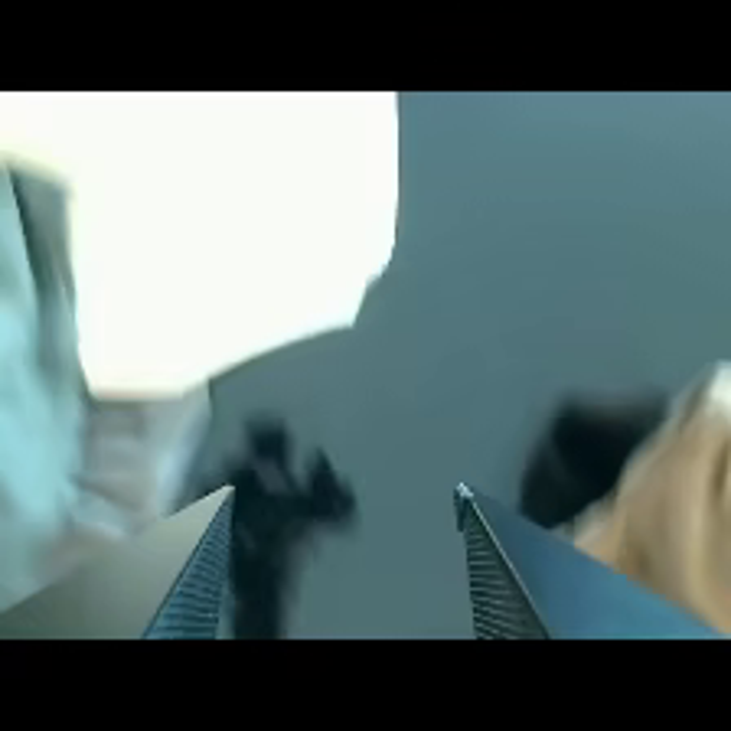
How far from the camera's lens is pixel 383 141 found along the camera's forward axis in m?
0.416

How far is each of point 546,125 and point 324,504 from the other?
249 mm

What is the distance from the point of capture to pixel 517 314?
0.425 metres

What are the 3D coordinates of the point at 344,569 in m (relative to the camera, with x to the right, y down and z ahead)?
(0.001, 0.096, 0.397)

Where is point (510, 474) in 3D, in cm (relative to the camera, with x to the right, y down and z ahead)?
(8.8, 5.0, 41.1)

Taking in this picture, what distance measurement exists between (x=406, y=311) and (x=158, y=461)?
0.151m

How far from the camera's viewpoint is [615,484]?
410 millimetres

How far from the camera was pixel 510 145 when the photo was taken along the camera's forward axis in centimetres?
44.4

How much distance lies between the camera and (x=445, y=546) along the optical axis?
0.403 meters

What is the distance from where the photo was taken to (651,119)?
0.453 metres

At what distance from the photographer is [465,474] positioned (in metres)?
0.409

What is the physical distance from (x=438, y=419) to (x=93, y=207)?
0.206 metres

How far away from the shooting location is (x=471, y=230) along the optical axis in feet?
1.419

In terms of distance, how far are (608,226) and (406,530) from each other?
8.00 inches

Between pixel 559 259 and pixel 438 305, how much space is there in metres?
0.073

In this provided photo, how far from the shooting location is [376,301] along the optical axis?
42.1cm

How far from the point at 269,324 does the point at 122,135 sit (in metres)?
0.120

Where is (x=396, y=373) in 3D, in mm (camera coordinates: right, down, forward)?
(29, -3, 415)
